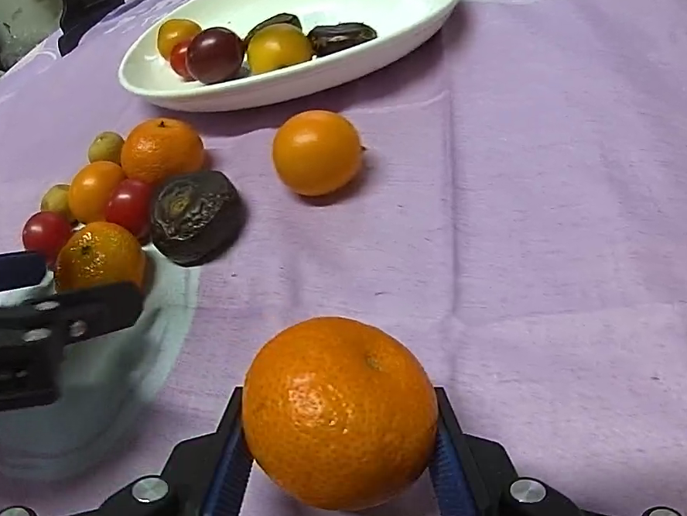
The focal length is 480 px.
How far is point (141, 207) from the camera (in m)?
0.211
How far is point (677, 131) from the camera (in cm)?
17.9
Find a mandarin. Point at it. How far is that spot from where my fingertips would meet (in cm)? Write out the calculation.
Where the fingertips would meet: pixel (345, 411), depth ≈ 12.9 cm
Mandarin: pixel (340, 412), depth ≈ 9.1 cm
Forward = object depth - fingertip depth = 9.1 - 12.9 = -3.8 cm
Right of the fingertips ≈ -0.1 cm
Down from the fingertips ≈ -1.1 cm
Total distance = √(forward² + right² + down²) = √((-3.8)² + (-0.1)² + (-1.1)²) = 4.0 cm
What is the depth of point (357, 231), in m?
0.194
